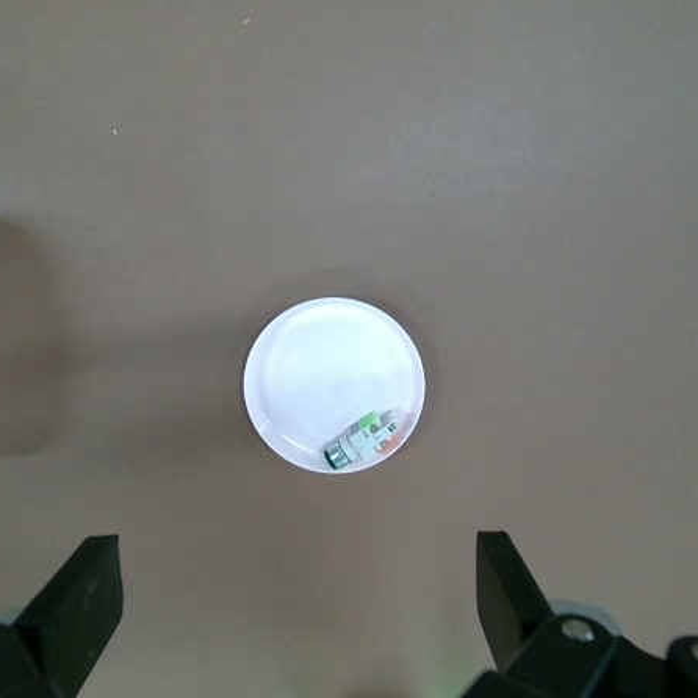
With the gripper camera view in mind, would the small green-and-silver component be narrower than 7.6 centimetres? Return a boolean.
true
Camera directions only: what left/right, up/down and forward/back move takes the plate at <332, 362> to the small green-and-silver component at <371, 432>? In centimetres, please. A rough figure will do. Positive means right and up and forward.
(4, -7, -2)
